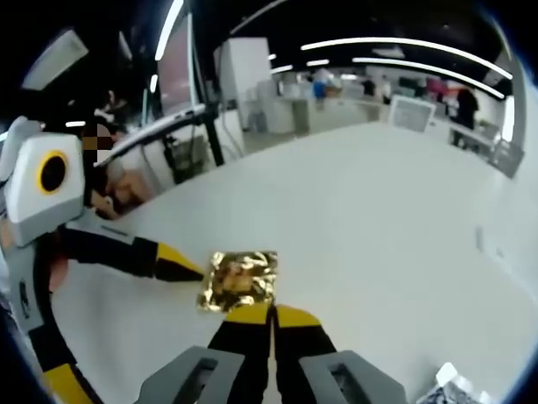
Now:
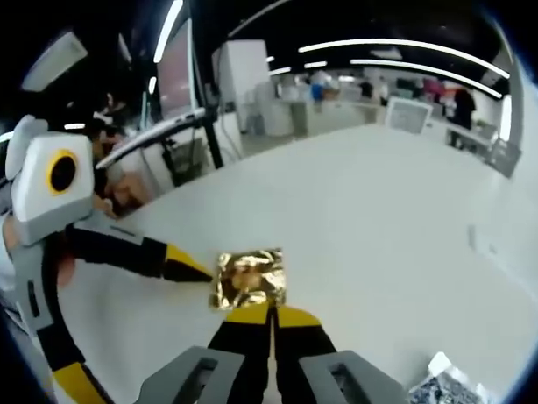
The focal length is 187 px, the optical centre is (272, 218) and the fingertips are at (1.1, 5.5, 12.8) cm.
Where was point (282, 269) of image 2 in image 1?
[276, 274]
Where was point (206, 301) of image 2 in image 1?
[194, 301]
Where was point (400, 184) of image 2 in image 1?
[406, 184]
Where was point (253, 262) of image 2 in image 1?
[248, 264]
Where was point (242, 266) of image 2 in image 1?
[235, 268]
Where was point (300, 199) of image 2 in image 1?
[302, 198]
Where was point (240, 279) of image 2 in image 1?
[232, 280]
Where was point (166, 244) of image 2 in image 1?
[157, 243]
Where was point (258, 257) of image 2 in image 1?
[253, 258]
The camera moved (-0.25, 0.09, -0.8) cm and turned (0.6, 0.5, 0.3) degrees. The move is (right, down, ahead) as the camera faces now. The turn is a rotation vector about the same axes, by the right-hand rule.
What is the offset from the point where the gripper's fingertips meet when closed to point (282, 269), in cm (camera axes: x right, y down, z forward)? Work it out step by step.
Same point in image 1: (276, 274)
Lens distortion: small
With the camera's turn undone = (276, 274) rotated by (-0.6, -0.5, -0.3) degrees = (275, 276)
Shift in x = 275 - 282 = -7 px, too small to triangulate
Depth ≈ 15.7 cm
Right of the camera ≈ 0.9 cm
Down from the camera ≈ 4.5 cm
Offset = (right, down, depth) - fingertips = (0.9, 4.5, 15.7) - (1.1, 5.5, 12.8) = (-0.2, -1.0, 2.9) cm
Would the fingertips close on that exact spot? no
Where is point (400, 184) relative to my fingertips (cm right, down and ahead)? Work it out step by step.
Same point in image 1: (406, 184)
Lens distortion: too large to triangulate
Depth ≈ 24.8 cm
Right of the camera ≈ 20.8 cm
Down from the camera ≈ -5.5 cm
Offset = (right, down, depth) - fingertips = (20.8, -5.5, 24.8) - (1.1, 5.5, 12.8) = (19.7, -11.0, 12.0) cm
Would the fingertips close on that exact spot? no
